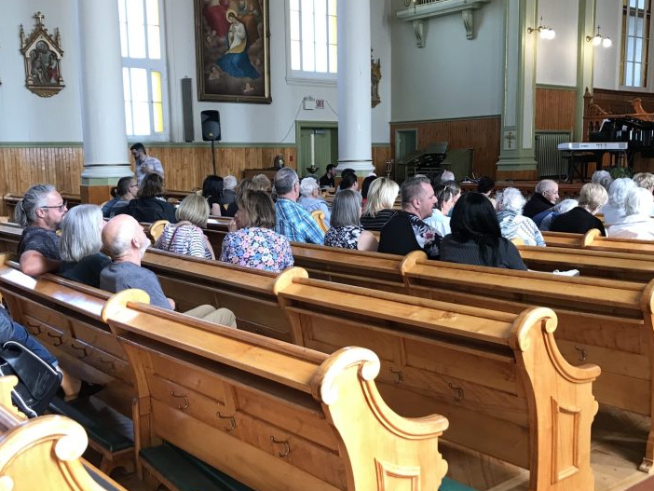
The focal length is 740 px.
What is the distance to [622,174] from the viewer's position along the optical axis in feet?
40.1

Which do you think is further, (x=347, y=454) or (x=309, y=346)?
(x=309, y=346)

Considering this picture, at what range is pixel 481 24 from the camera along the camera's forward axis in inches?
606

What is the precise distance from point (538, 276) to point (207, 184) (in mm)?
5992

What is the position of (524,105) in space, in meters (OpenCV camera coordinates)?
(3.89, -2.75, 14.61)

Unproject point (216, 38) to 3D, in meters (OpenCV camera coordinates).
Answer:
(-2.20, -4.12, 14.93)

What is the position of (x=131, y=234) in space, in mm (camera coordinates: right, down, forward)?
(-880, -49, 3336)

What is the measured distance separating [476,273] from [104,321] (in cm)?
163

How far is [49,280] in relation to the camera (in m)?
3.52

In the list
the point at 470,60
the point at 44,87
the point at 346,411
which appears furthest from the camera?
the point at 470,60

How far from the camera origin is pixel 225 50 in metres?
15.1

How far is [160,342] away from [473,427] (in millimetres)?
1199

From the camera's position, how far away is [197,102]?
14.9m

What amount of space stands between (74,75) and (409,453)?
42.7 ft

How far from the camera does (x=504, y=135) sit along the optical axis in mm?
14876

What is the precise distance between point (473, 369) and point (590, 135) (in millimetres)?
13804

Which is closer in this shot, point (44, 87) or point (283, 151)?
point (44, 87)

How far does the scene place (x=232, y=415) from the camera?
233 cm

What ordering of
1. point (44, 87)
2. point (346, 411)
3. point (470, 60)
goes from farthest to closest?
point (470, 60)
point (44, 87)
point (346, 411)

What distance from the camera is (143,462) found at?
2.66 metres

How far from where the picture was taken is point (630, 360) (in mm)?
3030

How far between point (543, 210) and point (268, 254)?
3.41m
